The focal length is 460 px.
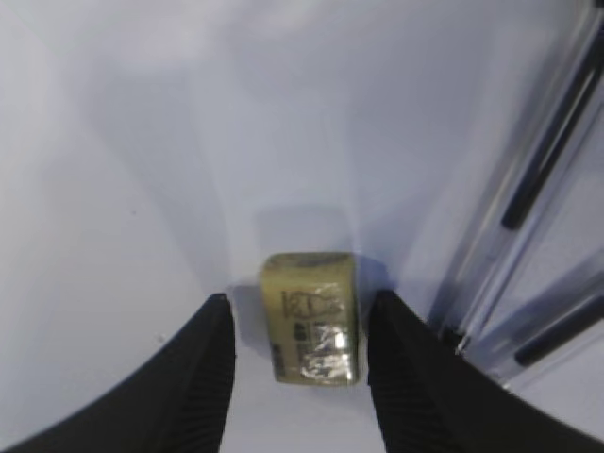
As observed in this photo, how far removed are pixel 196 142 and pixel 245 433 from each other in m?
0.10

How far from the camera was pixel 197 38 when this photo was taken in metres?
0.10

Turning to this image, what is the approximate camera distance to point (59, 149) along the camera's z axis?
11.5 cm

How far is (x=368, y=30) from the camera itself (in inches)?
3.62

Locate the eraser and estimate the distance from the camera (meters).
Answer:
(311,322), 0.112 meters

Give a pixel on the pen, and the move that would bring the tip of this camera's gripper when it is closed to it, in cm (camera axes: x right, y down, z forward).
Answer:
(538,189), offset (5.2, -3.0, -2.0)

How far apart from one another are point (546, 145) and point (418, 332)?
0.154 feet

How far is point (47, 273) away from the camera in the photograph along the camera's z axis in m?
0.14

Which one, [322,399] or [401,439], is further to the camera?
[322,399]

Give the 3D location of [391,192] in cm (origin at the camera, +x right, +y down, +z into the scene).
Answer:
(2.0, -0.4, 10.7)

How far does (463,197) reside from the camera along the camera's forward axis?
10.4 centimetres

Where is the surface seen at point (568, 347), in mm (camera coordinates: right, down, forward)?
(67, 35, 118)

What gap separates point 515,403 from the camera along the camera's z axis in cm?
7.1

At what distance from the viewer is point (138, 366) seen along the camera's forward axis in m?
0.15

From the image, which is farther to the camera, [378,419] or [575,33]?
[378,419]

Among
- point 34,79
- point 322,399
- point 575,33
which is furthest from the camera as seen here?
point 322,399

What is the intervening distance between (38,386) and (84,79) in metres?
0.11

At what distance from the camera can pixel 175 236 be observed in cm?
12.2

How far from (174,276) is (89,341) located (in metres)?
0.04
